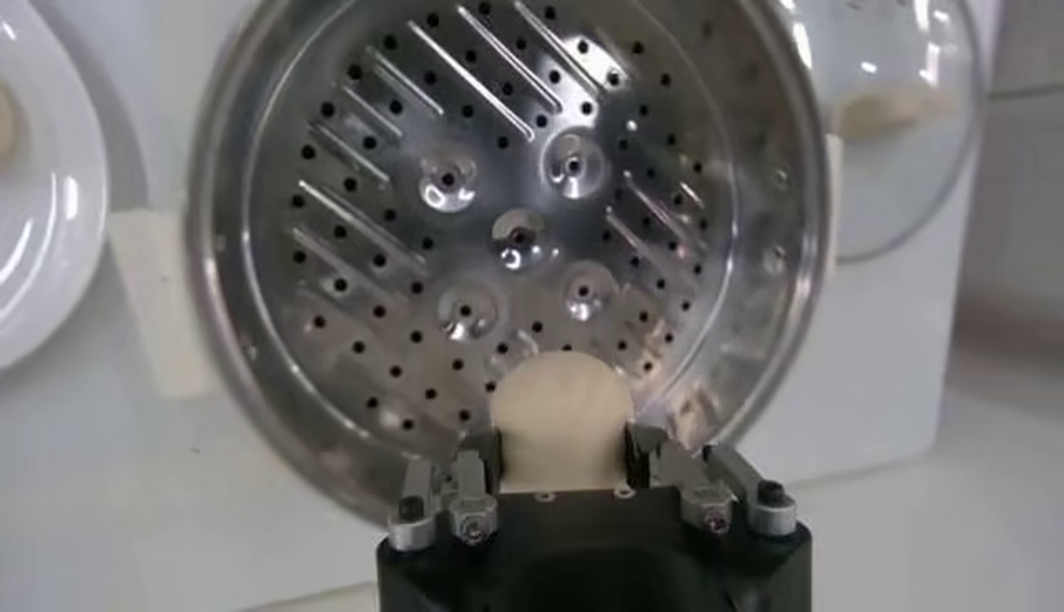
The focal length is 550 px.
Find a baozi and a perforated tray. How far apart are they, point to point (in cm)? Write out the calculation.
Baozi: pixel (562, 416), depth ≈ 22.3 cm
Perforated tray: pixel (501, 233), depth ≈ 31.3 cm
Offset in the image plane ≈ 9.2 cm
Depth offset = 31.3 - 22.3 = 9.0 cm
Distance = sqrt(offset in the image plane^2 + depth offset^2) = sqrt(9.2^2 + 9.0^2) = 12.9 cm
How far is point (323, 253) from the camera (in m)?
0.290
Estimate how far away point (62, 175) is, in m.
0.357
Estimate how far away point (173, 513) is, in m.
0.440
